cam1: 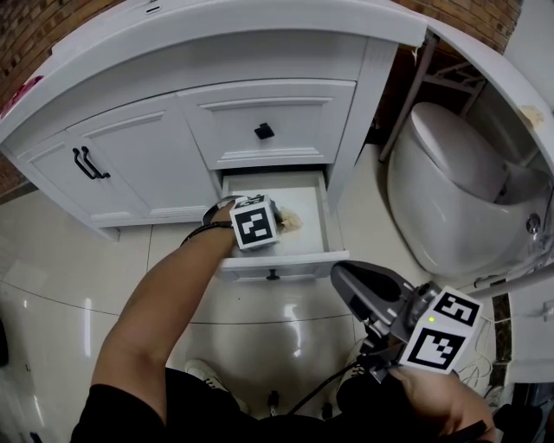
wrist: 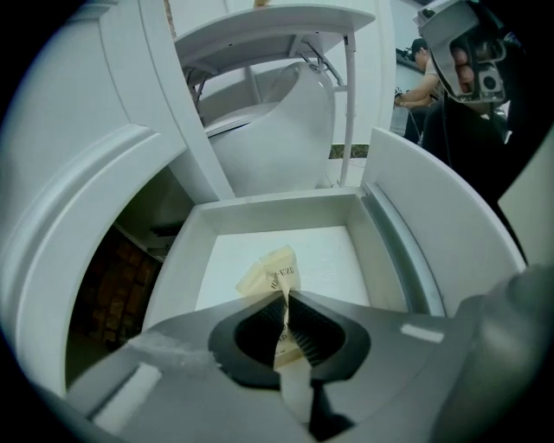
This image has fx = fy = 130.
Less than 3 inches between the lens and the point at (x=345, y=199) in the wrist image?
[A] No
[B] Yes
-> [A] No
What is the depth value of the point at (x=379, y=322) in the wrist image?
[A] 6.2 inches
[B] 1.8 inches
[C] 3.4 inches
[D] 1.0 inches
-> [B] 1.8 inches
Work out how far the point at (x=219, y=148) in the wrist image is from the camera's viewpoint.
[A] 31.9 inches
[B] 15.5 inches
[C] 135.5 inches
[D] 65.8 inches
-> [B] 15.5 inches
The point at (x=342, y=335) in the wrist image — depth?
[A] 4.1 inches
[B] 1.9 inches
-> [B] 1.9 inches
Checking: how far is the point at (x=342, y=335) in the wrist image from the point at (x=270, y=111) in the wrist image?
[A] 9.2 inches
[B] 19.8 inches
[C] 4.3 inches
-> [B] 19.8 inches
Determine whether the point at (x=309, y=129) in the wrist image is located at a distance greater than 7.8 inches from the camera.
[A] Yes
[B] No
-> [A] Yes
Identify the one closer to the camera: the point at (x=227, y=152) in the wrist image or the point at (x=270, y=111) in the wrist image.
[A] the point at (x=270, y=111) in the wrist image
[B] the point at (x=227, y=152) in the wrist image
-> [A] the point at (x=270, y=111) in the wrist image
